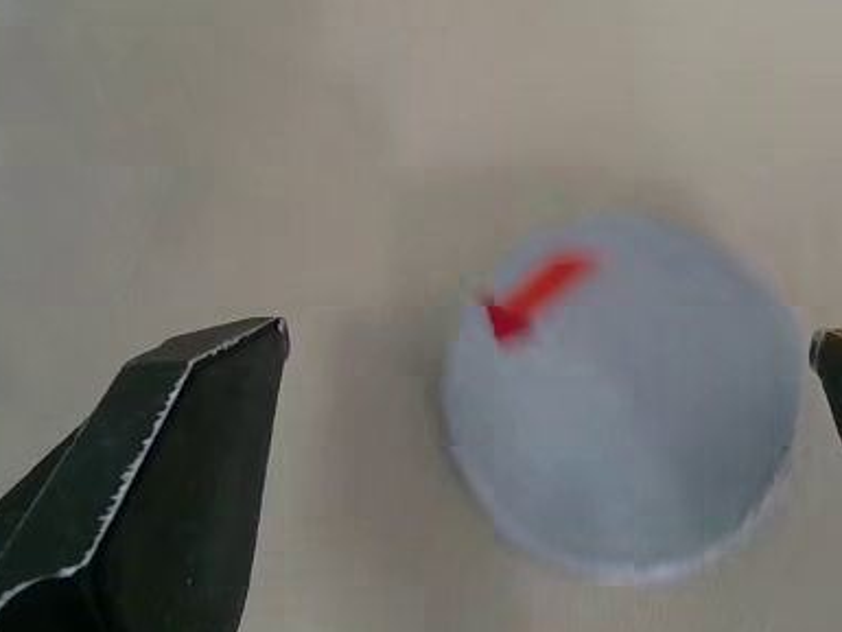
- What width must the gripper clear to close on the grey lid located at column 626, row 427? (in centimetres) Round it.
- roughly 5 centimetres
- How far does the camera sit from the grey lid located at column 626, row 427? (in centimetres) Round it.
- roughly 11 centimetres
